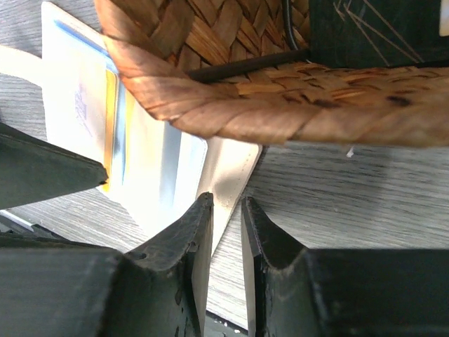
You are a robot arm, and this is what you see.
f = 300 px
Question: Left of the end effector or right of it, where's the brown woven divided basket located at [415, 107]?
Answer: Right.

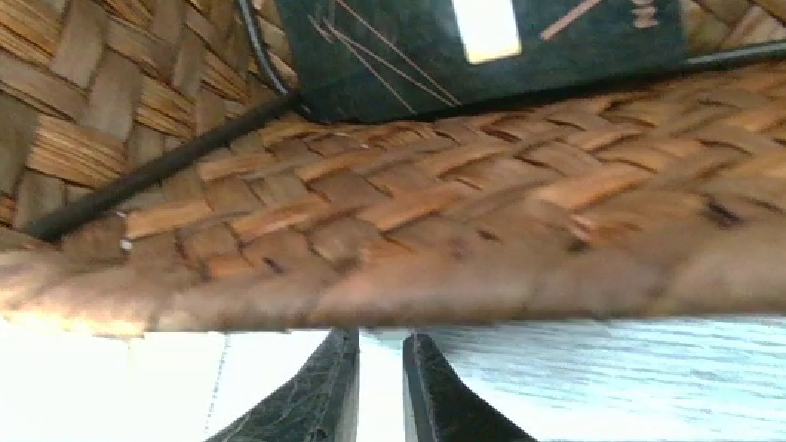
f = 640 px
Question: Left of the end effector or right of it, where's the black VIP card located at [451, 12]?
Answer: Right.

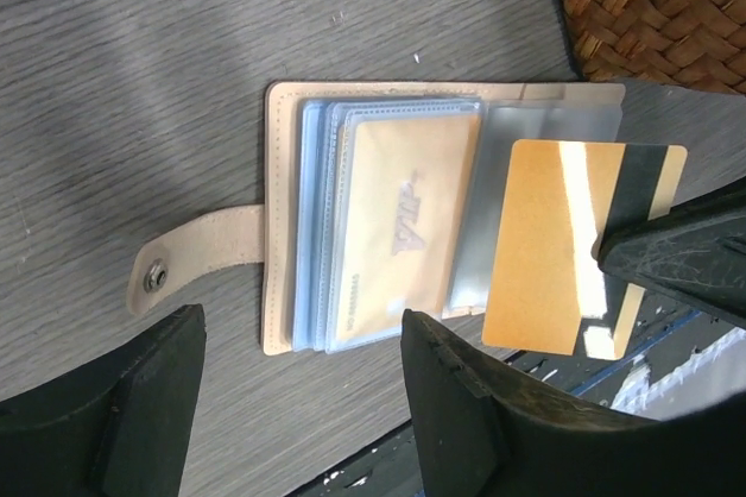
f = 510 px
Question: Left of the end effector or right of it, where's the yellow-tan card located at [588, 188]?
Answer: Right.

